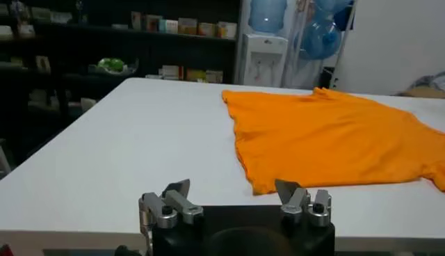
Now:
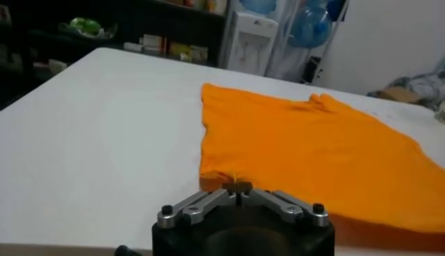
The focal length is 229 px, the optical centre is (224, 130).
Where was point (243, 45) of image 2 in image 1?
[256, 64]
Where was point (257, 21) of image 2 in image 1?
[267, 40]
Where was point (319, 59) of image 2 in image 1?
[333, 68]
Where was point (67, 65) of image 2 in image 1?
[96, 100]
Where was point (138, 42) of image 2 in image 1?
[157, 73]
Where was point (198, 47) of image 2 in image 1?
[213, 71]
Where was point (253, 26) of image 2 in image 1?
[264, 45]
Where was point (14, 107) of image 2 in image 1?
[66, 131]
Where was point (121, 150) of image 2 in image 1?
[157, 158]
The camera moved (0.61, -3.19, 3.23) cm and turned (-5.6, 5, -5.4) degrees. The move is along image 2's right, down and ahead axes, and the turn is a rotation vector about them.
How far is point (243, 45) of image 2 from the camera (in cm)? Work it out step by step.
In image 1: (256, 64)
Lens distortion: small
Corrected for the turn = (256, 64) rotated by (5.6, -5, 5.4) degrees = (244, 42)
Parallax in y = 42 - 45 = -3 px, too small to triangulate
Estimated depth ≈ 163.9 cm
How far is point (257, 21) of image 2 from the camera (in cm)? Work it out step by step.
In image 1: (267, 40)
Lens distortion: small
Corrected for the turn = (267, 40) rotated by (5.6, -5, 5.4) degrees = (258, 18)
Parallax in y = 18 - 21 = -3 px, too small to triangulate
Estimated depth ≈ 154.0 cm
